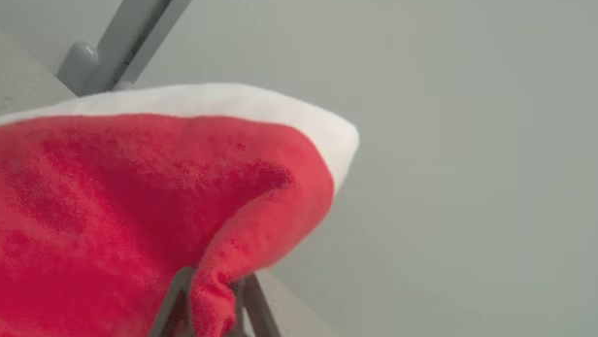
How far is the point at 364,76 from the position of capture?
1.881ft

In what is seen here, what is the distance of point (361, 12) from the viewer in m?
0.550

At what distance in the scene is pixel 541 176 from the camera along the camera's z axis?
58.4 centimetres

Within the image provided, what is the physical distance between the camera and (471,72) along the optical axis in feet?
1.824

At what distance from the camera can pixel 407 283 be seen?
26.12 inches

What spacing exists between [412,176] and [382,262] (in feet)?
0.417

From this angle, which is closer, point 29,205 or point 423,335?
point 29,205

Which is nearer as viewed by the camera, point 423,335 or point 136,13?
point 136,13

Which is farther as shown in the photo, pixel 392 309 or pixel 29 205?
pixel 392 309

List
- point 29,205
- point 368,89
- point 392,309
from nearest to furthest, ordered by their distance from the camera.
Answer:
point 29,205 < point 368,89 < point 392,309

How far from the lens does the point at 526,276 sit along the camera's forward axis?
632 millimetres

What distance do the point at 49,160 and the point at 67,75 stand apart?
56.6 centimetres

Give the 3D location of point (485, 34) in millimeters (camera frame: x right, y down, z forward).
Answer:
(181, -130, 541)

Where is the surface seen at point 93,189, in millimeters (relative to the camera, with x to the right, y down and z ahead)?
(-52, 5, 116)

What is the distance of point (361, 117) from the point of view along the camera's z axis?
0.589 m

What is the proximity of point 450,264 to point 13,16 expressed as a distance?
65.5cm

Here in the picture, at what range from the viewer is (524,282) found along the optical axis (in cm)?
63.5

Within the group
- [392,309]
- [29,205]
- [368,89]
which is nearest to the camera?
[29,205]

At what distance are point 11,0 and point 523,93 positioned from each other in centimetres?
61.9

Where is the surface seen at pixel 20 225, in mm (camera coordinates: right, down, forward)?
(-71, 14, 112)

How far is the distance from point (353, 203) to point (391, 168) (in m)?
0.064

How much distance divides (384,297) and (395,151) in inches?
8.37

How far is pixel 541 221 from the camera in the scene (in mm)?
603
